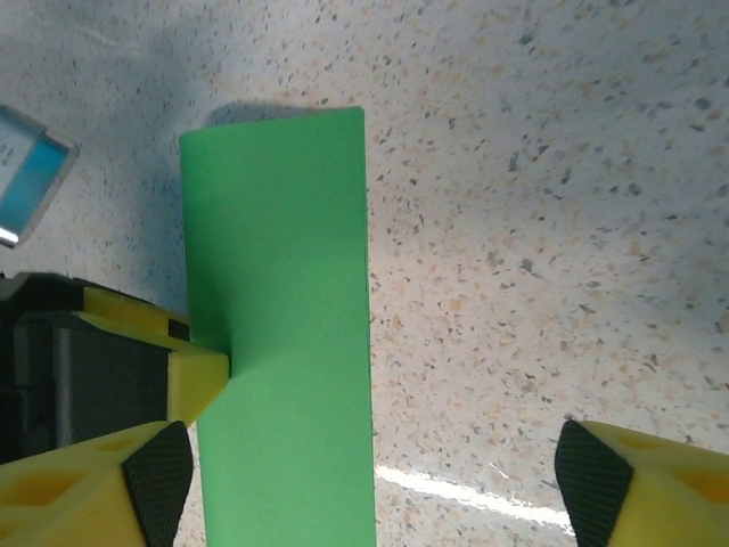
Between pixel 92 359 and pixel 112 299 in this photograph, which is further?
pixel 112 299

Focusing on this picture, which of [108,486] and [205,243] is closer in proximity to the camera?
[108,486]

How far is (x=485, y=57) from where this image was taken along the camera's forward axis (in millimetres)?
139

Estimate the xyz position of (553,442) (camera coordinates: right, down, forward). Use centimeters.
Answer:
(5.7, 5.1, 13.6)

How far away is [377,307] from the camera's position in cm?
16.9

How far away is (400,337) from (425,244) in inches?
1.40

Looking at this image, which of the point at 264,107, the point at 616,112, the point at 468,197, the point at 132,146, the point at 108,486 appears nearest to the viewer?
the point at 108,486

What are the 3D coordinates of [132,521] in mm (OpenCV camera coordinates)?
(-39, 41, 74)

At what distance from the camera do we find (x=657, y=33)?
0.375ft

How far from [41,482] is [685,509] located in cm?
9.5

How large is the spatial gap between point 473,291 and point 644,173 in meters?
0.058

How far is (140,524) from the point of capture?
0.076 m

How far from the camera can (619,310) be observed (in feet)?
0.406

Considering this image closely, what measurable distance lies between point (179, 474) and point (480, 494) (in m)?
0.103

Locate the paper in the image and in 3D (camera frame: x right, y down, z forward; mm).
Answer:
(280, 286), at (-36, 4, 191)

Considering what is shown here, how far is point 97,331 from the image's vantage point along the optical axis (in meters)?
0.148

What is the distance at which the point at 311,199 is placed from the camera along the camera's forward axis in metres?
0.182

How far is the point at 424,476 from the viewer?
0.533 ft
